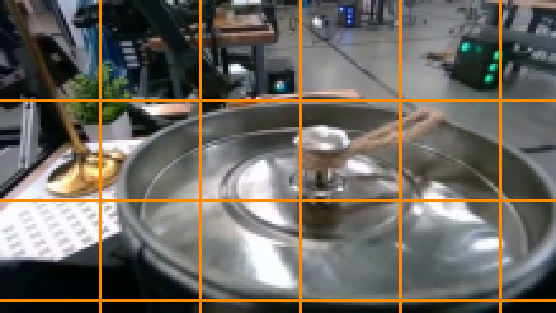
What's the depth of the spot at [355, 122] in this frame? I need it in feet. Close to 0.5 ft.
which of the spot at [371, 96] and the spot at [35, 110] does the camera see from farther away Looks like the spot at [371, 96].
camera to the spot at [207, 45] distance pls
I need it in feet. I'd say 5.7 ft.
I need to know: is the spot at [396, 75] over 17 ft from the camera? No.
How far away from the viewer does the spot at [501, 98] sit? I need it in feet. Depth: 8.9 ft.
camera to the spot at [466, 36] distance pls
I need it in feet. Depth: 9.8 ft.
